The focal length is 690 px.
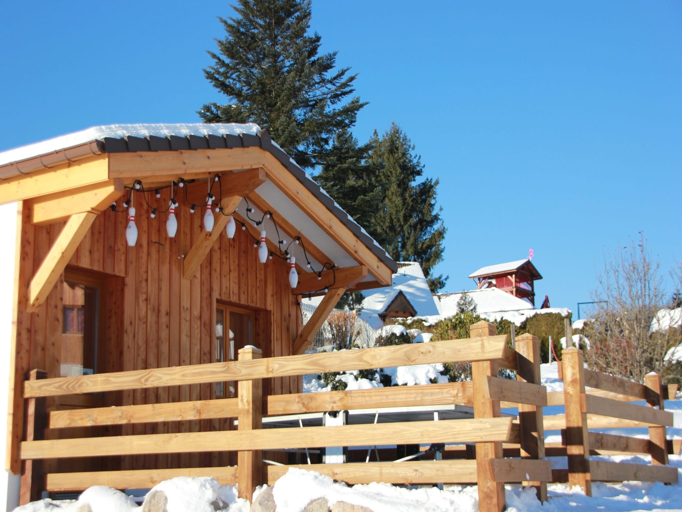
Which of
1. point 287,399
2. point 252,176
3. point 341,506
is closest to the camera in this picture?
point 341,506

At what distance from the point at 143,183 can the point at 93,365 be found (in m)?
1.85

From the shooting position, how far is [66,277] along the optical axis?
646 cm

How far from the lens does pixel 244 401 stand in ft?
16.2

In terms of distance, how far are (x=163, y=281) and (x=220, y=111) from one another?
1641cm

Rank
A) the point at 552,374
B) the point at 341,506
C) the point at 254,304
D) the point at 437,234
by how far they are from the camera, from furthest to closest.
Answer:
the point at 437,234
the point at 552,374
the point at 254,304
the point at 341,506

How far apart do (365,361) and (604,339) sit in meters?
14.0

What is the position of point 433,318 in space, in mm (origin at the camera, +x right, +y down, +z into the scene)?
(3450, 2319, 25609)

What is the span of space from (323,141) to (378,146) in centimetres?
2101

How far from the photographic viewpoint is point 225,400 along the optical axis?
4.99 meters

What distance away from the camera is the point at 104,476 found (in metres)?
5.27

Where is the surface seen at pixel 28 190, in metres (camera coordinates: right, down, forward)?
(-2.63, -0.55, 5.79)

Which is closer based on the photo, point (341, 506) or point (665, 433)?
point (341, 506)

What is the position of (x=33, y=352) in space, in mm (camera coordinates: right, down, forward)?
(-2590, 808, 5770)

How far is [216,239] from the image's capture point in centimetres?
816

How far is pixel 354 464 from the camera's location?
14.9ft

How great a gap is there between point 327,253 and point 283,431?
4.57 m

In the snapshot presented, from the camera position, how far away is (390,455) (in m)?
8.69

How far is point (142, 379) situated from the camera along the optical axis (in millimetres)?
5238

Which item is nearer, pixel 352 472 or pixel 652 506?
pixel 352 472

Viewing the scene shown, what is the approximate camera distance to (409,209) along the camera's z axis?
43.8 meters

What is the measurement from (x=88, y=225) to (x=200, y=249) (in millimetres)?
2101

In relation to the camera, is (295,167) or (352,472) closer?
(352,472)
